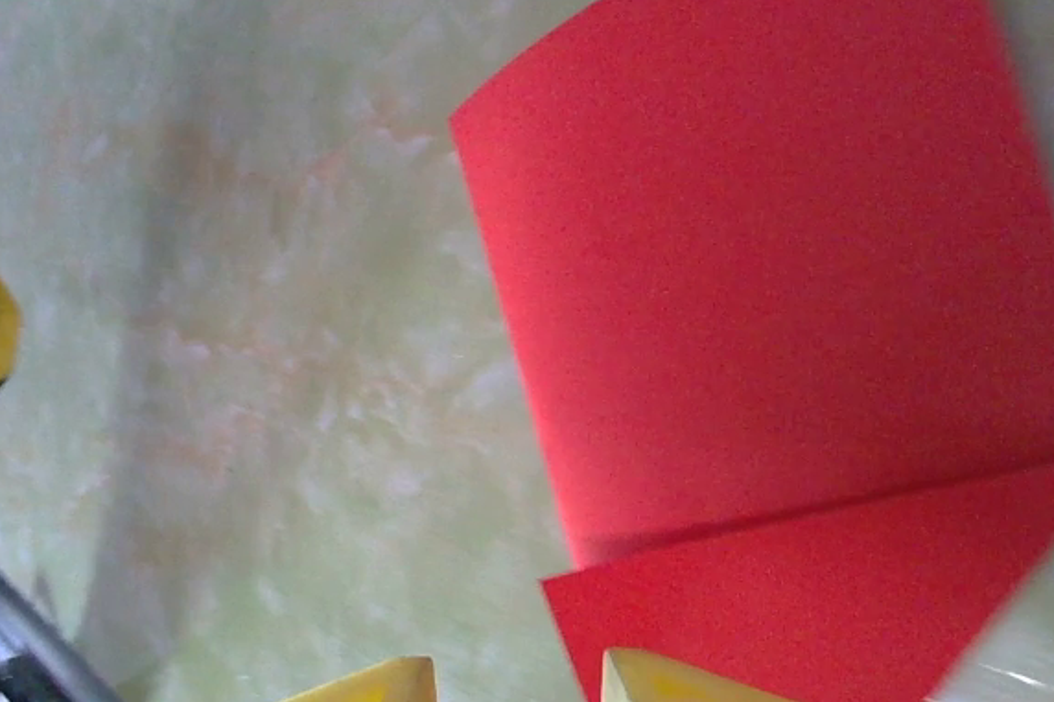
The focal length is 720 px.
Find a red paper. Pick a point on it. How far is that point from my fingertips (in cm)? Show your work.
Where the fingertips would meet: pixel (518, 685), depth ≈ 9.3 cm
Red paper: pixel (780, 257), depth ≈ 13.0 cm
Forward = object depth − fingertip depth = 13.0 − 9.3 = 3.7 cm
Right of the fingertips ≈ 4.8 cm
Down from the fingertips ≈ -6.3 cm
Total distance = √(forward² + right² + down²) = √(3.7² + 4.8² + (-6.3)²) = 8.7 cm
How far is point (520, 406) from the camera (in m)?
0.173
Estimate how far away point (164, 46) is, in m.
0.271
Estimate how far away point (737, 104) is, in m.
0.132
